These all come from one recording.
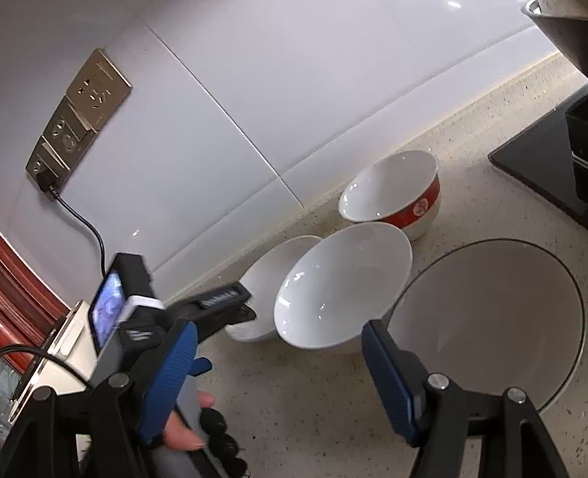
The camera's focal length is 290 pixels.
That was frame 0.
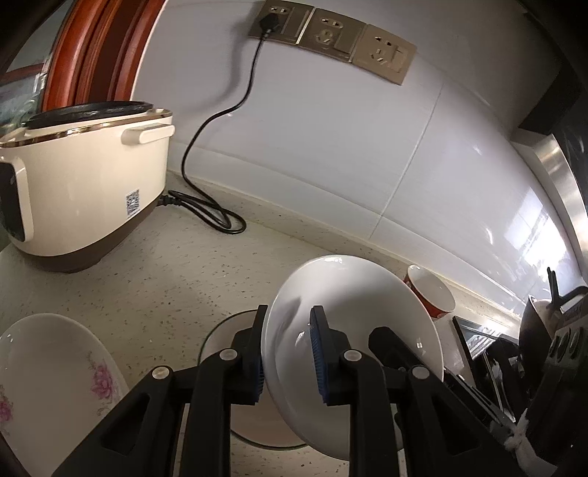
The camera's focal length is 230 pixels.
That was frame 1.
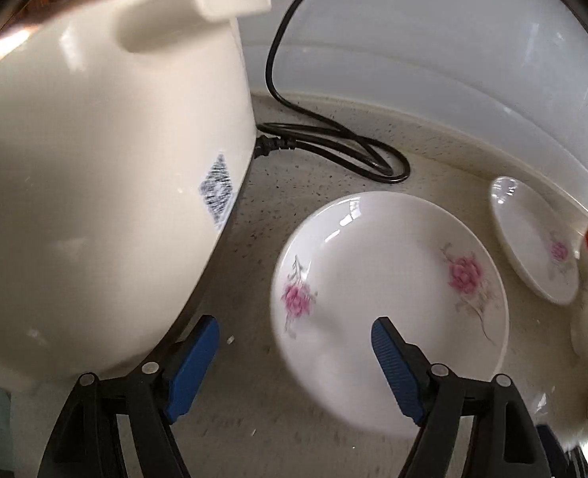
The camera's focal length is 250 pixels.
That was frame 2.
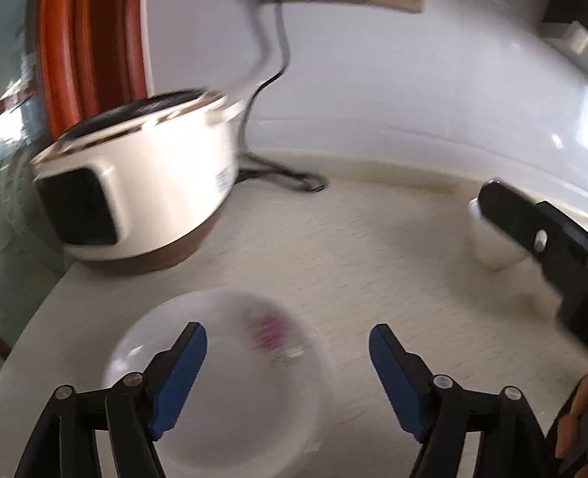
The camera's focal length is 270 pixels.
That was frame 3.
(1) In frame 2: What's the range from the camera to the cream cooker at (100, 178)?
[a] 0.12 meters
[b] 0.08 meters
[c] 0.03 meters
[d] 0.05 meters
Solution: d
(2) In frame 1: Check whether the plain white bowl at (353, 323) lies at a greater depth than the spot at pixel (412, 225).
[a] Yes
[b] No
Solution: b
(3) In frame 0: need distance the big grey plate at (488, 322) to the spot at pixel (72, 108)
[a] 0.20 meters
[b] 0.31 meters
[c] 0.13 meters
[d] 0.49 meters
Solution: d
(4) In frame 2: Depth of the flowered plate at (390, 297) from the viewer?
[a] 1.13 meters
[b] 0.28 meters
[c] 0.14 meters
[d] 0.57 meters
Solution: c
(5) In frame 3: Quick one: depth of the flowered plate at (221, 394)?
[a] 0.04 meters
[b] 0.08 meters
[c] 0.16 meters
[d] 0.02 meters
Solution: c
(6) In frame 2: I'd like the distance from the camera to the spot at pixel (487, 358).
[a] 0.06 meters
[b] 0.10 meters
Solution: b
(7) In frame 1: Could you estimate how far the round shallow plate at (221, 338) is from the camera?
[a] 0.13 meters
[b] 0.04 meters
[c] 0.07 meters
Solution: a
